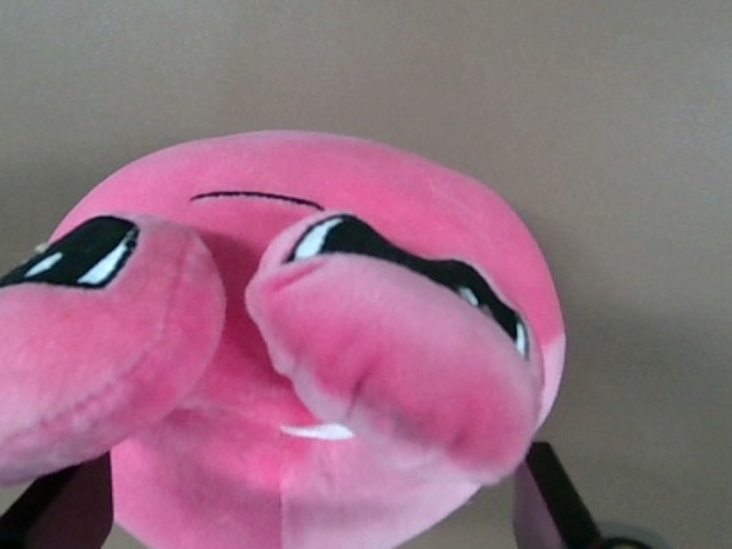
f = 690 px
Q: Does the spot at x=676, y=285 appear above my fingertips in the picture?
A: Yes.
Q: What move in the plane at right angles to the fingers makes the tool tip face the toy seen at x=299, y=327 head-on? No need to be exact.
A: 0.00 m left and 0.04 m up, then it's aligned.
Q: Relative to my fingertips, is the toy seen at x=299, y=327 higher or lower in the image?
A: In the image, the toy seen at x=299, y=327 appears higher than the fingertips.
